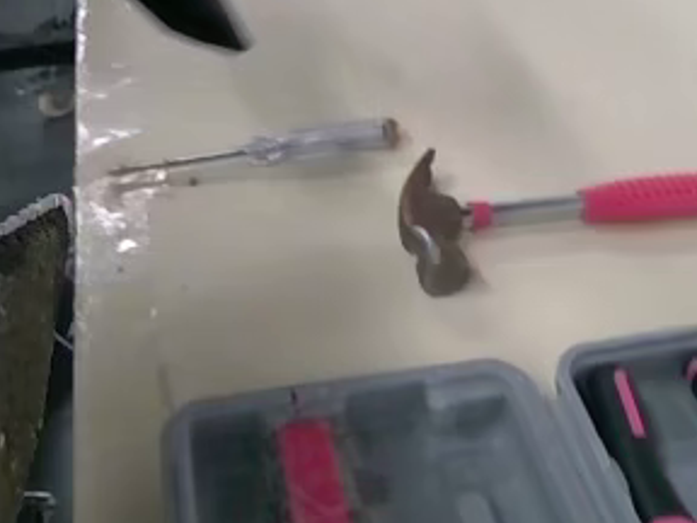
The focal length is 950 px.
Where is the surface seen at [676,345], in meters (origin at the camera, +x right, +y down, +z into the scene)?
(0.109, 0.027, 0.324)

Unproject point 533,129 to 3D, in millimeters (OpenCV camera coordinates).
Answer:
(87, -63, 449)

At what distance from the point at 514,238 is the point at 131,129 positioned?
0.183 meters

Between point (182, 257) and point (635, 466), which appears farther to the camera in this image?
point (182, 257)

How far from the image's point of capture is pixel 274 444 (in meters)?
0.298

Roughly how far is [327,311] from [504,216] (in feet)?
0.286

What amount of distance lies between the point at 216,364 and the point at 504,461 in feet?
0.342

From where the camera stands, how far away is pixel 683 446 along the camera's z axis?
12.10 inches

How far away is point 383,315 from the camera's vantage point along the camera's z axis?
0.356 metres

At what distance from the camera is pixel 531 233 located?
0.393 m

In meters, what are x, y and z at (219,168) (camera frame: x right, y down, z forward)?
(-0.057, -0.042, 0.418)

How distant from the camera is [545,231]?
395 millimetres

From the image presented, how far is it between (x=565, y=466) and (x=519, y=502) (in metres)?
0.018

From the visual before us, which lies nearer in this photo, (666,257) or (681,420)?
(681,420)

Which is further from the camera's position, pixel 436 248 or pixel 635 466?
pixel 436 248

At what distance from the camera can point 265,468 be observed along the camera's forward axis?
0.295 meters

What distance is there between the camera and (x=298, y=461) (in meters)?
0.290

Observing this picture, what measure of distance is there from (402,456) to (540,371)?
2.60 inches

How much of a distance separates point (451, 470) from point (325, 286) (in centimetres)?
9.5

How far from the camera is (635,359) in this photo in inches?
12.66

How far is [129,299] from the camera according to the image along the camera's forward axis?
14.24 inches
